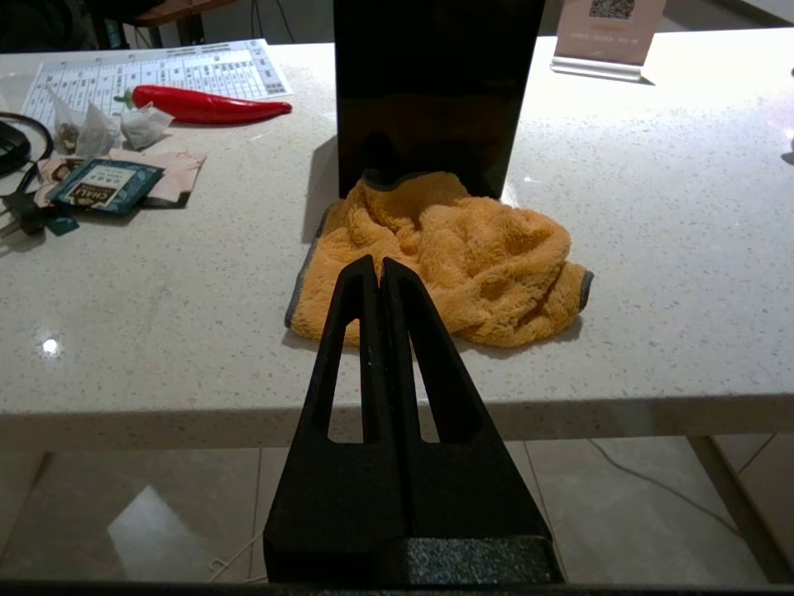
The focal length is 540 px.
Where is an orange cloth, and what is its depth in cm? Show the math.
Position in the image: (483, 249)
Edges: (310, 254), (575, 264)
Size in pixels = sqrt((575 - 310)^2 + (264 - 254)^2) = 265 px
Physical size ≈ 17.2 cm
Depth = focal length * physical size / size in pixels = 540 * 17.2 / 265 = 35.0 cm
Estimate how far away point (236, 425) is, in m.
0.295
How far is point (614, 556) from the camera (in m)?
1.012
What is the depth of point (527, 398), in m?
0.291
